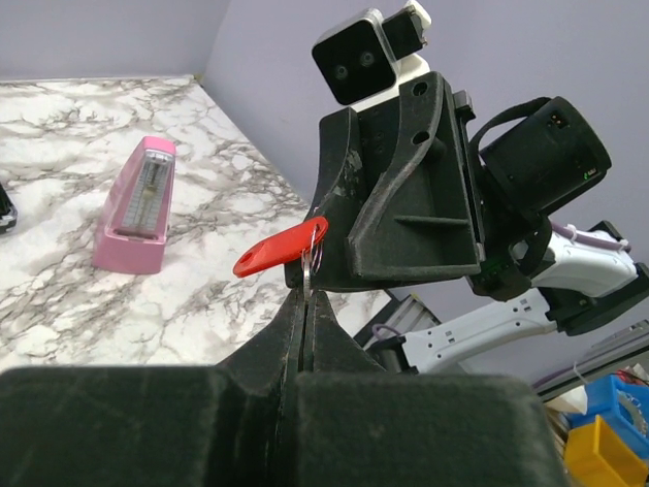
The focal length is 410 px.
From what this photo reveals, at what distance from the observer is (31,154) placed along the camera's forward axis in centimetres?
62.2

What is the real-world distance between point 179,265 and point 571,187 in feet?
1.815

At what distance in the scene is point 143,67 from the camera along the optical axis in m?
0.872

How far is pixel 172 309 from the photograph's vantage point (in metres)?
0.590

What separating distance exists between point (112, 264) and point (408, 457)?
0.617 metres

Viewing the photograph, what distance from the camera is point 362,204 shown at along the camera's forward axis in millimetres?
200

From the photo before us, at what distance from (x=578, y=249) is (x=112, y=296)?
568 mm

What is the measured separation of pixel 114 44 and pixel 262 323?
0.610 m

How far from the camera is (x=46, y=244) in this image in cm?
55.0

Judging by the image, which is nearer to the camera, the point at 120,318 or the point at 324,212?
the point at 324,212

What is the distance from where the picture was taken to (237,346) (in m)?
0.608

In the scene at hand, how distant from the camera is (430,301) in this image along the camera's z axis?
0.895 metres

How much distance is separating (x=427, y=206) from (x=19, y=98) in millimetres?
775

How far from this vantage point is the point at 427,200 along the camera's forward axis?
0.187m

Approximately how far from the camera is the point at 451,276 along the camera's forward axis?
0.558 feet

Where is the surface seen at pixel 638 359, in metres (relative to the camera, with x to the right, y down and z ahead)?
(0.521, 0.193, 0.658)

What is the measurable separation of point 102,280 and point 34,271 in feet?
0.261

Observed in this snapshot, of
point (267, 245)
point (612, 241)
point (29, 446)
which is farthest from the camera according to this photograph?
point (612, 241)

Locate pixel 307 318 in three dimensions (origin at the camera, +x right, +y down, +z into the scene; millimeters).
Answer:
(-5, 21, 114)

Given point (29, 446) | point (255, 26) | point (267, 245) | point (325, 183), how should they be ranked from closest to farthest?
point (29, 446) → point (267, 245) → point (325, 183) → point (255, 26)

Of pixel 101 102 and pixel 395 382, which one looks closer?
pixel 395 382

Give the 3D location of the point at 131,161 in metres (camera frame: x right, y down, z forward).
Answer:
(-0.242, -0.103, 0.506)

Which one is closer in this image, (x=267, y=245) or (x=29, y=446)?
(x=29, y=446)
